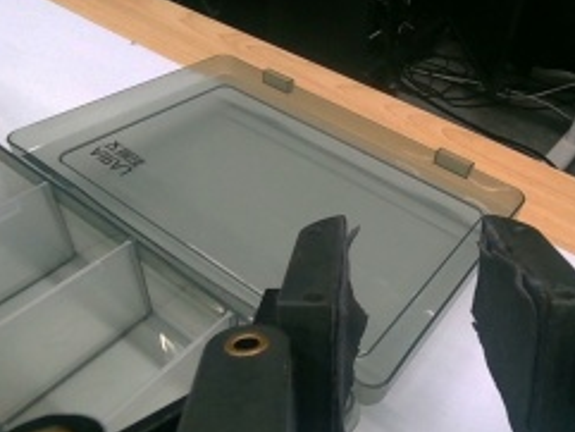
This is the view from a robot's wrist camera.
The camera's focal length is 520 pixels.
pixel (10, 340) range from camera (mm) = 171
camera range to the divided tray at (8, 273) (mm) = 219
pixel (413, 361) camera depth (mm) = 203
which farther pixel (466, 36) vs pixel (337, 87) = pixel (466, 36)
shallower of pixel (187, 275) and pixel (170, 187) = pixel (187, 275)
